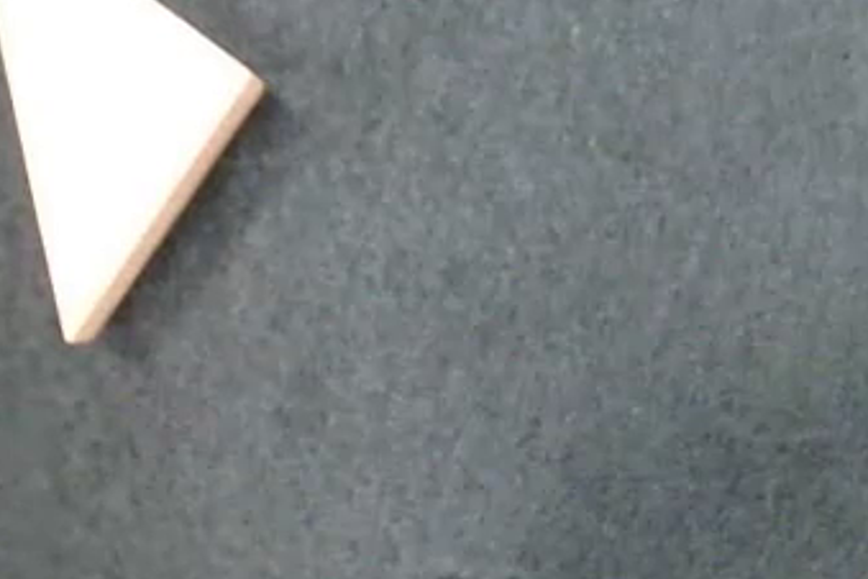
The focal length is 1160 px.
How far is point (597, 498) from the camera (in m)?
0.14
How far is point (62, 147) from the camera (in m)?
0.12
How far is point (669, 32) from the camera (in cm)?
12.8
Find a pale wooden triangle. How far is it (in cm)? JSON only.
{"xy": [88, 98], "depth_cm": 12.0}
